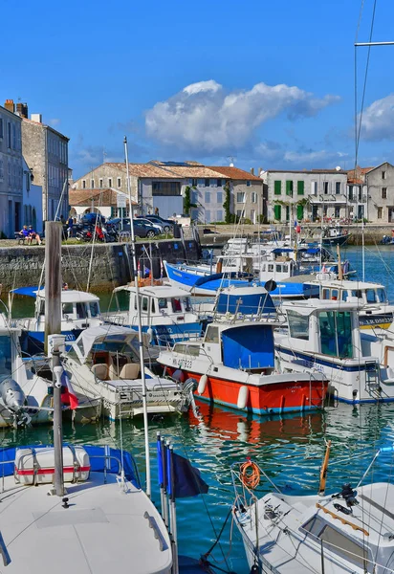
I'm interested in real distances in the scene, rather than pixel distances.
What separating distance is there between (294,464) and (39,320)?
12590mm

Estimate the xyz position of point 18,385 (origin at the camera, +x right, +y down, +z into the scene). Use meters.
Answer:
(-3.82, 2.10, 17.86)

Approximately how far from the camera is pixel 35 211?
62.8 meters

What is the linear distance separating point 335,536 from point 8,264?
36.1m

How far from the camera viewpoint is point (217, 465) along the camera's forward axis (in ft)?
51.1

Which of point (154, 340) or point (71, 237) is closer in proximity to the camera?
point (154, 340)

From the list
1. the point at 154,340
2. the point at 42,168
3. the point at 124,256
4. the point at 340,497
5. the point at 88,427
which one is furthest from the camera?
the point at 42,168

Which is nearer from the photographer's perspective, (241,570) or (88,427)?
(241,570)

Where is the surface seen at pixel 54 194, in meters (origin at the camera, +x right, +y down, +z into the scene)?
(-11.99, -7.79, 70.31)

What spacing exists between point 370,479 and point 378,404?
5892 millimetres

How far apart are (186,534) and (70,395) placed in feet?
9.44

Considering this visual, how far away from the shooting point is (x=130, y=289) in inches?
1072

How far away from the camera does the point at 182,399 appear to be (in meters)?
18.3

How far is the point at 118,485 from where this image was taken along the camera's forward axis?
9.69m

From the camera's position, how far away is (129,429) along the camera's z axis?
1797cm

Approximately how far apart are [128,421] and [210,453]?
2659 mm

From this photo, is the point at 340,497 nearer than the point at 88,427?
Yes

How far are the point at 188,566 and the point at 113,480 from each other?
133 centimetres

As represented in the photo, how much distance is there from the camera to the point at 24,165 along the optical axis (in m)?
59.2

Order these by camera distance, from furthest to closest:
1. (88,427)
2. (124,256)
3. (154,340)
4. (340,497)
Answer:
(124,256) → (154,340) → (88,427) → (340,497)

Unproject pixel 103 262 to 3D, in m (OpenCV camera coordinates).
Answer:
(-5.29, -1.38, 47.25)

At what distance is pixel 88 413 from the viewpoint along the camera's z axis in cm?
1841

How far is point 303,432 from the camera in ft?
58.7
